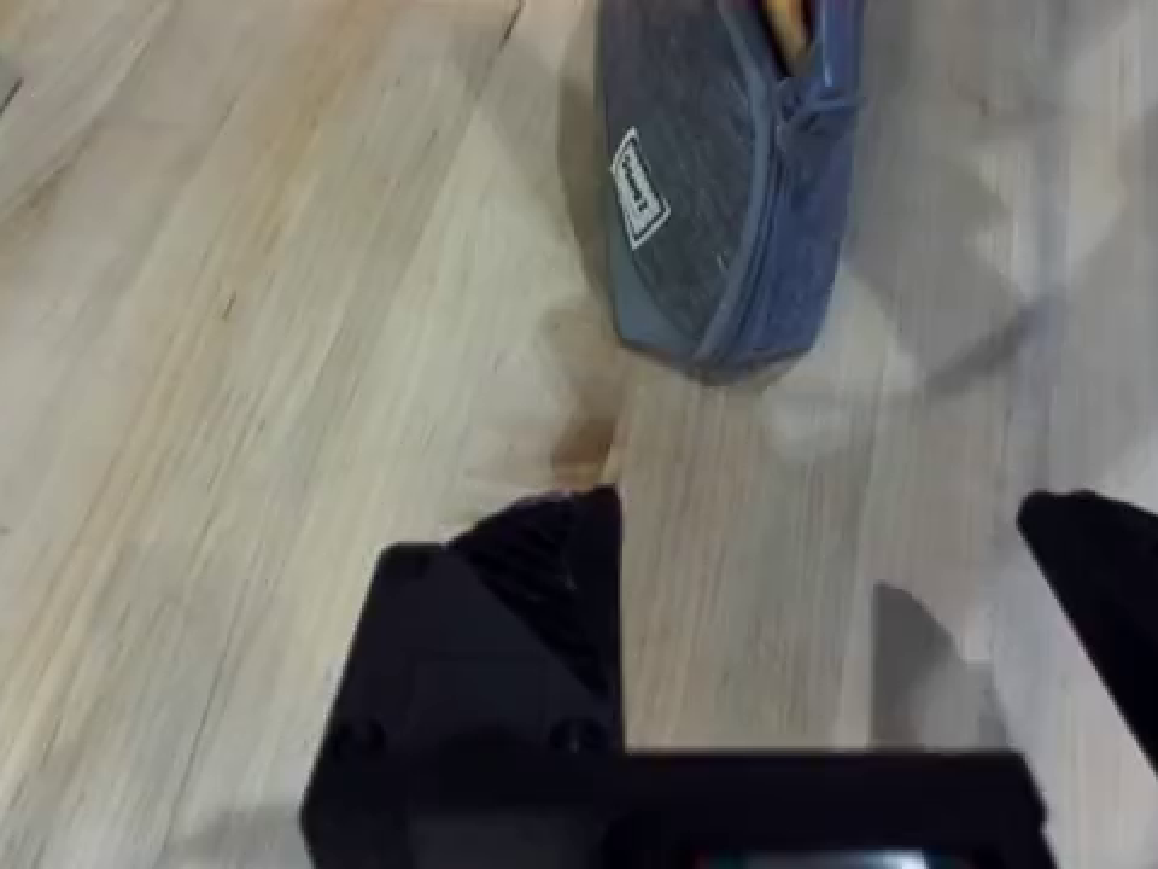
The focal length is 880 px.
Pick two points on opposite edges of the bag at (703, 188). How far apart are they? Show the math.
Physical size ≈ 8.1 cm
Edge pixels: (609, 188), (847, 188)
Size in the image = 847 − 609 = 238 px
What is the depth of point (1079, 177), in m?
0.378
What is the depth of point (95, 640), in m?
0.267
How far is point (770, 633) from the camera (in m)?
0.286
